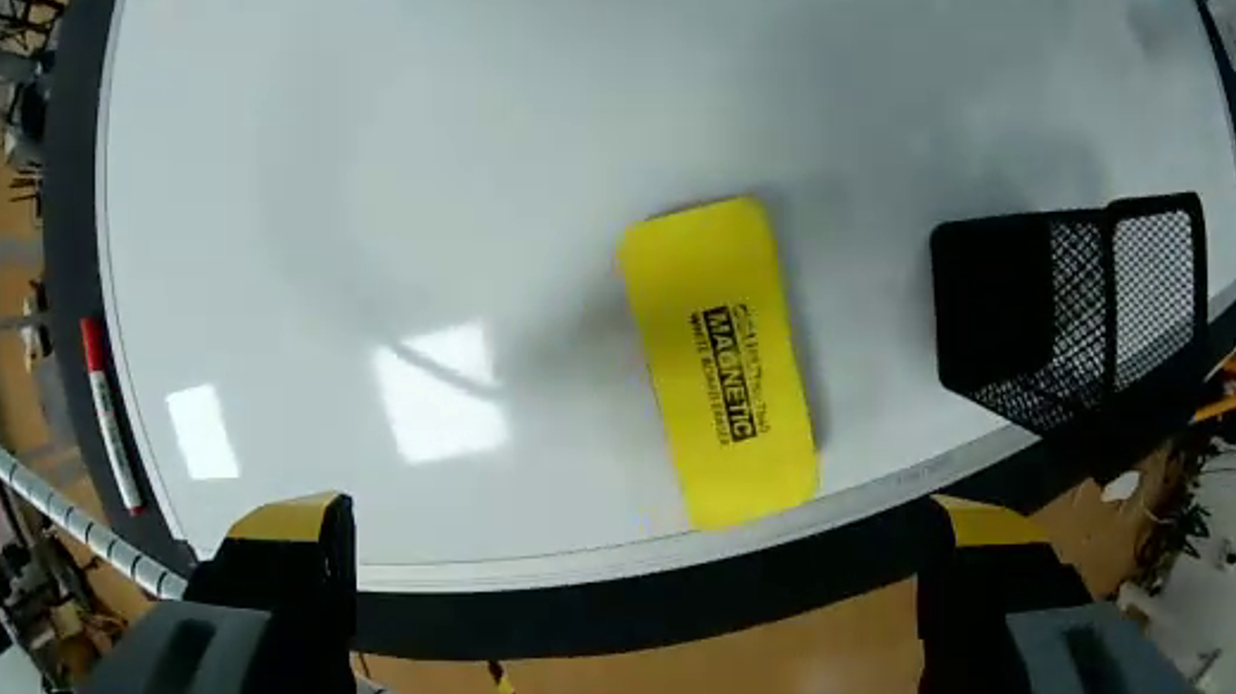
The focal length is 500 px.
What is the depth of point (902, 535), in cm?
19.4
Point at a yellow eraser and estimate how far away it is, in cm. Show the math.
Location: (702, 267)
Opposite edges: (654, 382), (791, 344)
Span in the image = √((791 − 654)² + (382 − 344)²) = 142 px
Real span ≈ 4.7 cm
Depth = focal length × real span / span in the image = 500 × 4.7 / 142 = 16.5 cm
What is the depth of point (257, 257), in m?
0.181
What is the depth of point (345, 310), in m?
0.182
